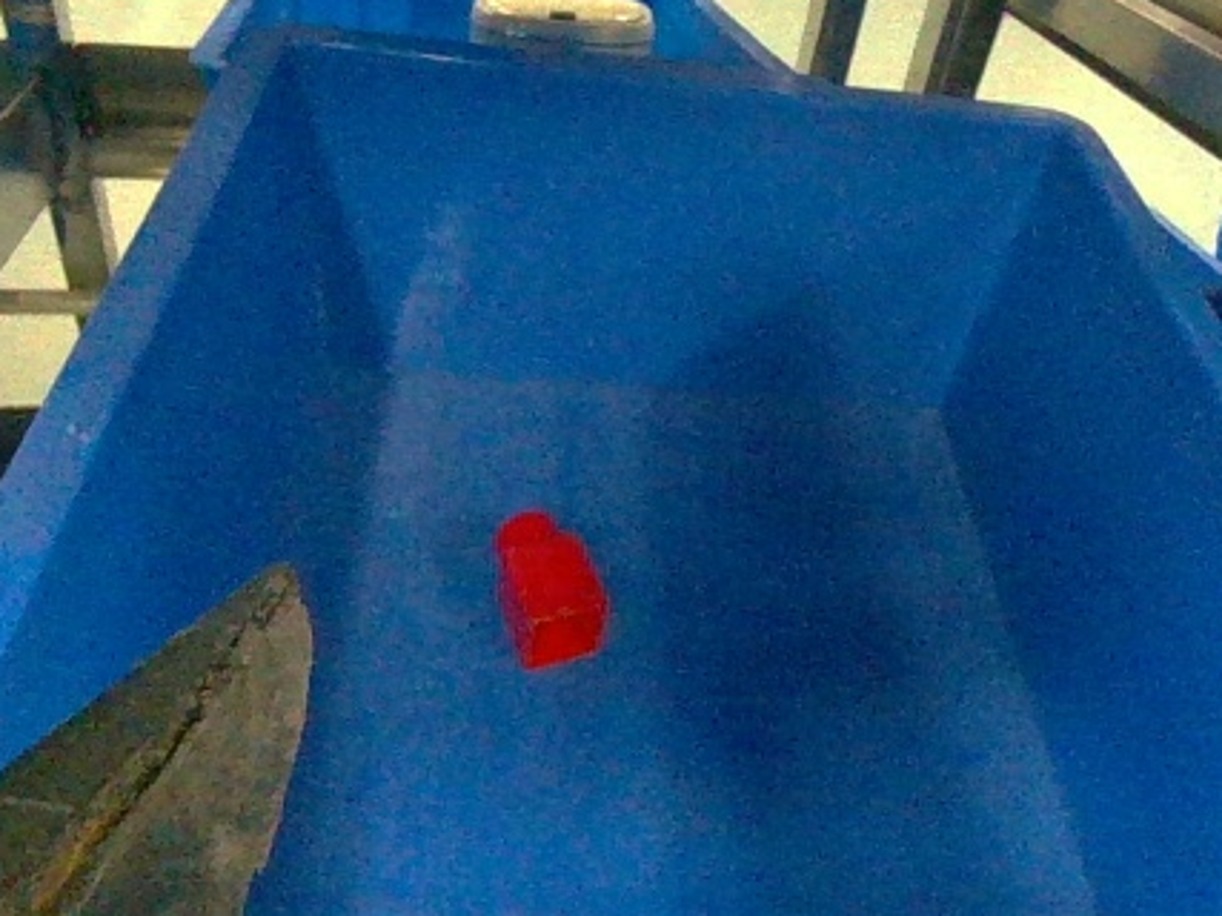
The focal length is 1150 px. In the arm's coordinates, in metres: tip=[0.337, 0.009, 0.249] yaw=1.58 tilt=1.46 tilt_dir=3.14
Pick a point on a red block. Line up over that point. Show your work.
Red block: pixel (550, 591)
Where the gripper would land: below the picture
Error right in the picture ≈ -0.032 m
Error up in the picture ≈ 0.236 m
Picture right, in the arm's axes = (cos(yaw), sin(yaw)) = (cos(1.58), sin(1.58)) = (-0.009, 1.000)
Picture up, in the arm's axes = (-sin(yaw), cos(yaw)) = (-1.000, -0.009)
Move = error right · picture right + error up · picture up = -0.032 · (-0.009, 1.000) + 0.236 · (-1.000, -0.009) = (-0.236, -0.034) m
New position = tip + move = (0.337, 0.009) + (-0.236, -0.034) = (0.101, -0.025) m
Length of the move = √((-0.236)² + (-0.034)²) = 0.238 m
Lined up before moving (within 0.02 m)? 0.238 ≥ 0.02, so no
